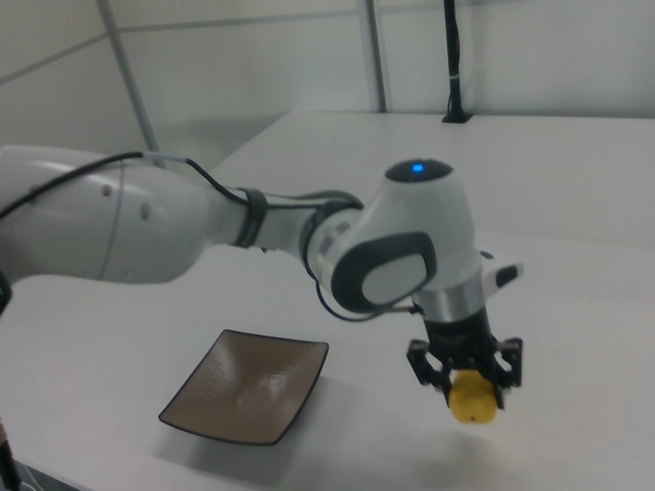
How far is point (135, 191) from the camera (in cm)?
50.2
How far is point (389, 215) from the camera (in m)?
0.613
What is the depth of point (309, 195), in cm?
71.3
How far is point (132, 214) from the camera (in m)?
0.496
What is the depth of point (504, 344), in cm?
74.1
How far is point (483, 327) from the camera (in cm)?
71.5
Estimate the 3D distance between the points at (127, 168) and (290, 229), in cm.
22.5
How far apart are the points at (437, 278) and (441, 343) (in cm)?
10.0
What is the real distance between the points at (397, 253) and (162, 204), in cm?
22.9
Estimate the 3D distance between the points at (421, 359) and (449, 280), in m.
0.162
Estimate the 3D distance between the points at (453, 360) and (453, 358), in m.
0.002
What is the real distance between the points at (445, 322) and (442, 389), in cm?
13.2
